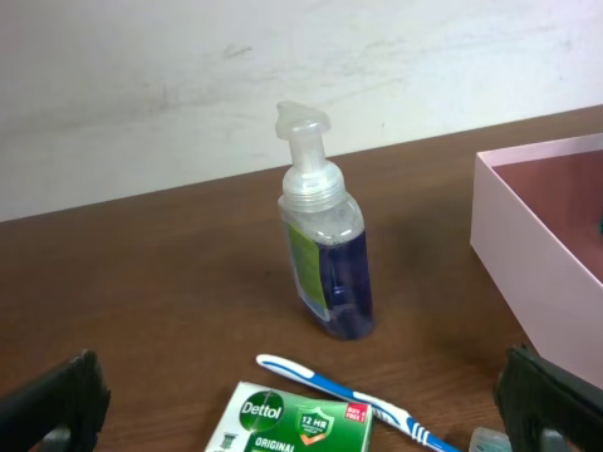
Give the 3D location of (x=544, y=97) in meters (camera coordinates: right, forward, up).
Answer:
(0.363, 0.602, 0.192)

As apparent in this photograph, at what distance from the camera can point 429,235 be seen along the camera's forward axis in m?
0.414

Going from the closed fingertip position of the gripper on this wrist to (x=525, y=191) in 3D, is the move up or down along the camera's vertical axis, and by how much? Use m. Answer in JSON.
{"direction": "up", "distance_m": 0.064}

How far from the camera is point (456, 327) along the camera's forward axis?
1.014 feet

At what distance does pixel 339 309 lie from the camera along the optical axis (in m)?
0.296

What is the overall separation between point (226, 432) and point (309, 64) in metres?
0.471

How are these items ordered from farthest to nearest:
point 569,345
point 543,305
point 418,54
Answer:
1. point 418,54
2. point 543,305
3. point 569,345

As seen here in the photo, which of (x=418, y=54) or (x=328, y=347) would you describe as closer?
(x=328, y=347)

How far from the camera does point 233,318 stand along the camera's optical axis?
364 mm

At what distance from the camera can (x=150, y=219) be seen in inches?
22.03

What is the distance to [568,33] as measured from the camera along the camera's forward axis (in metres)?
0.556

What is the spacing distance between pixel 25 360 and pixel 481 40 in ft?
2.132

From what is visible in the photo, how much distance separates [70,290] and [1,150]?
0.949ft

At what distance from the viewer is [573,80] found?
592 millimetres

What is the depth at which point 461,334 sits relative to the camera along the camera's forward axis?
11.87 inches

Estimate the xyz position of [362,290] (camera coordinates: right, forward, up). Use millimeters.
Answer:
(44, 294, -47)

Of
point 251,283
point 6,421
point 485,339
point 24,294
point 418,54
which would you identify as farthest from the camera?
point 418,54

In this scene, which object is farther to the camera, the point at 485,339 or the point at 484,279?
the point at 484,279

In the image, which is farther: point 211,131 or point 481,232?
point 211,131

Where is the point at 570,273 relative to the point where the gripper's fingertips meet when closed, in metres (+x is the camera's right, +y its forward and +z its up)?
(0.150, 0.129, 0.008)

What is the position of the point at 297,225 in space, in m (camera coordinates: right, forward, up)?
(-0.003, 0.269, 0.000)

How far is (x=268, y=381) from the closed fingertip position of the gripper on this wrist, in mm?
221

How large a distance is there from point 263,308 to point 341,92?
0.350 metres

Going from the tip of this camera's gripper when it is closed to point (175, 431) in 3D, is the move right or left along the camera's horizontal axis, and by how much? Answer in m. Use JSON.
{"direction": "left", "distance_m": 0.086}

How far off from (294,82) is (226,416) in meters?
0.452

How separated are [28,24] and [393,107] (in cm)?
49.1

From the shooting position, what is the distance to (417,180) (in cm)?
51.7
